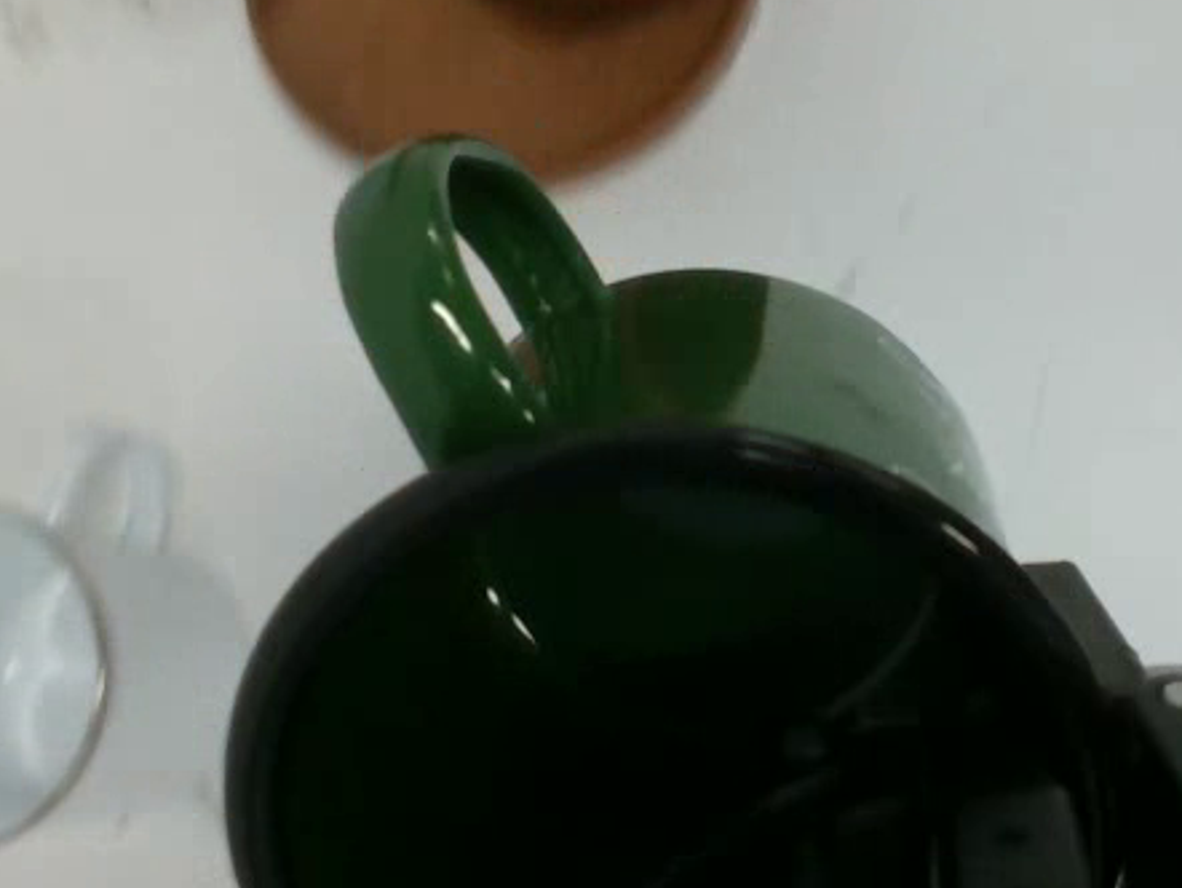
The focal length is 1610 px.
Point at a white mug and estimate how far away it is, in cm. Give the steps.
Pixel: (68, 656)
Edges: (70, 464), (70, 827)
Span in pixels = 827 - 464 = 363 px
Actual span ≈ 9.9 cm
Depth = focal length × actual span / span in pixels = 1610 × 9.9 / 363 = 43.9 cm
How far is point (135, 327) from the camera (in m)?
0.455
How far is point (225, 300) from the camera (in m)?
0.452
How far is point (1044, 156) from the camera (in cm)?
41.8
